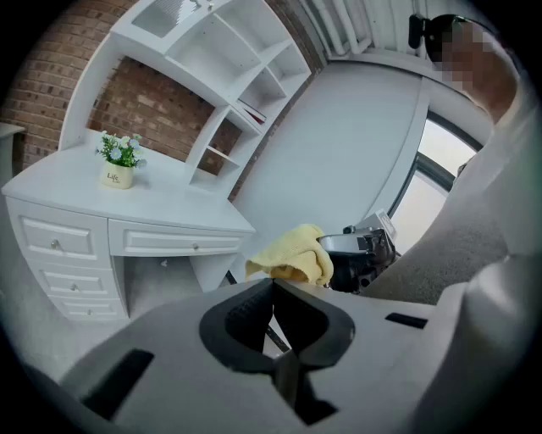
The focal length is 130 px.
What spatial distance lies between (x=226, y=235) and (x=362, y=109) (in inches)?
53.34

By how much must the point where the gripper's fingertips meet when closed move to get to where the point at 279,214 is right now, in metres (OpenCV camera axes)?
(0.055, -0.070, 0.964)

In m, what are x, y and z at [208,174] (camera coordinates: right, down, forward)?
(-0.506, -0.338, 0.946)

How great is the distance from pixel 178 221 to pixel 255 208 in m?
0.86

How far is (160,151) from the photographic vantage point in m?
0.65

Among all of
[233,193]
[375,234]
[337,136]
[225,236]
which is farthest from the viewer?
[233,193]

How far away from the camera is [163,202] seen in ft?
1.32

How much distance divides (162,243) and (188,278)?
815 millimetres

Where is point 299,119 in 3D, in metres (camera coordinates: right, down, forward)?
(0.269, -0.940, 1.053)

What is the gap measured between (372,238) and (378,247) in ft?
0.06

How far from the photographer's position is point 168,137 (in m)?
0.64

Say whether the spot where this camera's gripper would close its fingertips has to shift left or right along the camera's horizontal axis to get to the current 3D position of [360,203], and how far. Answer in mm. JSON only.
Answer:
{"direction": "right", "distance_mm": 569}

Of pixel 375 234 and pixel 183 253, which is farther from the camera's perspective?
pixel 183 253

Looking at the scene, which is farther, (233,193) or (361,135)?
(233,193)

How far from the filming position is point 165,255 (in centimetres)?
39.5

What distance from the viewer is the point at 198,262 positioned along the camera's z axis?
101.9 centimetres

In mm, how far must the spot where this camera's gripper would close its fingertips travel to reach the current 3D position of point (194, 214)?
494

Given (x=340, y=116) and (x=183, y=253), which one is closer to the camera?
(x=183, y=253)

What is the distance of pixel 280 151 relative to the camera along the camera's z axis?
1.14 m

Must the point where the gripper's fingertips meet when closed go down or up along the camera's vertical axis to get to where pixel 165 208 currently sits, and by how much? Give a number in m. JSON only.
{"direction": "up", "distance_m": 0.079}

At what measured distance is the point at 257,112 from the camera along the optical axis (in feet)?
2.26

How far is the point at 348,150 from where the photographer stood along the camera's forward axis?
79.3cm

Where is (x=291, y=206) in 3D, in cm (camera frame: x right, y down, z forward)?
(16.2, -7.7, 101.5)

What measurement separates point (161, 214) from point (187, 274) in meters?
0.91

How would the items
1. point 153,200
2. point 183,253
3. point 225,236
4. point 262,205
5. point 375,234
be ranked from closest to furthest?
point 375,234 → point 153,200 → point 183,253 → point 225,236 → point 262,205

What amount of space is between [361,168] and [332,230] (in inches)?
18.86

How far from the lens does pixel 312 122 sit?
3.203ft
